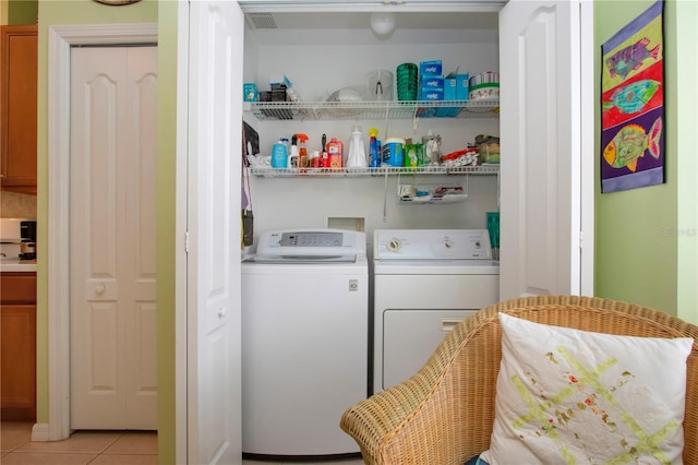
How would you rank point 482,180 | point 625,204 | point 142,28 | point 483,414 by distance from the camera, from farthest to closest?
point 482,180 > point 142,28 > point 625,204 > point 483,414

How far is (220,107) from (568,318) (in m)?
1.45

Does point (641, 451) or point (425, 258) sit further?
point (425, 258)

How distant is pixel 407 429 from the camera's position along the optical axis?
34.0 inches

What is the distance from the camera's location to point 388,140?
2.12 metres

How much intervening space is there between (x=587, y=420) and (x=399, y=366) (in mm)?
952

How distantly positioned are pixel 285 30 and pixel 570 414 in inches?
95.1

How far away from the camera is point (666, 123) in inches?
45.4

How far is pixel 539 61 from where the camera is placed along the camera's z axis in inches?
53.2

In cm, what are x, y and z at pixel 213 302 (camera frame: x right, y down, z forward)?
(-50, 26, 130)

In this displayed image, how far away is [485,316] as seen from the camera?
108 centimetres

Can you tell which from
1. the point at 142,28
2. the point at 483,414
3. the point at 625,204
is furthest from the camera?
the point at 142,28

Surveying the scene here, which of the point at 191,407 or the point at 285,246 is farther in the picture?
the point at 285,246

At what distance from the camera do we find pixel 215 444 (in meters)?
1.36

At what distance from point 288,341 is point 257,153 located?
1.20 meters

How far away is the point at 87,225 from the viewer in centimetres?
197

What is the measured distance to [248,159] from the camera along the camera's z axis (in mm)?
2004

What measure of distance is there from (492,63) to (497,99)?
0.53 metres

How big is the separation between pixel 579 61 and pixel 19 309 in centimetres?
291

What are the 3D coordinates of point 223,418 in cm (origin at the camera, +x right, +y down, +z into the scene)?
(-52, 77, 146)

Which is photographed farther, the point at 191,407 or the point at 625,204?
the point at 625,204

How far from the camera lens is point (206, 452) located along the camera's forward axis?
126 cm

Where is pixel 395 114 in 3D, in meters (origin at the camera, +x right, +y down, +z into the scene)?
(0.29, -0.75, 2.23)
